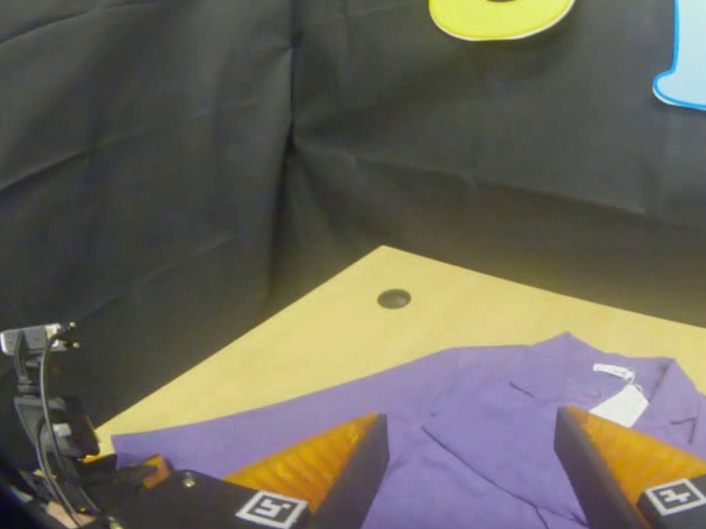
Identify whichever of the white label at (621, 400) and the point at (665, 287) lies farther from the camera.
the point at (665, 287)

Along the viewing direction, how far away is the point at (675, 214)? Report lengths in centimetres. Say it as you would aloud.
thirty-four centimetres

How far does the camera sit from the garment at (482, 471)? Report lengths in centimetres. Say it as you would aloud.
twenty-eight centimetres

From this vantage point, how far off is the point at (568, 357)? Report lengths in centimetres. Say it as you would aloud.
thirty-nine centimetres

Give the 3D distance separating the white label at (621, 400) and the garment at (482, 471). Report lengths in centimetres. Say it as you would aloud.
nineteen centimetres

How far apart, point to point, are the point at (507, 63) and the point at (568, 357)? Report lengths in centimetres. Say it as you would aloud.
forty-eight centimetres

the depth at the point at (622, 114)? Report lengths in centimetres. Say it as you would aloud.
thirty-five centimetres

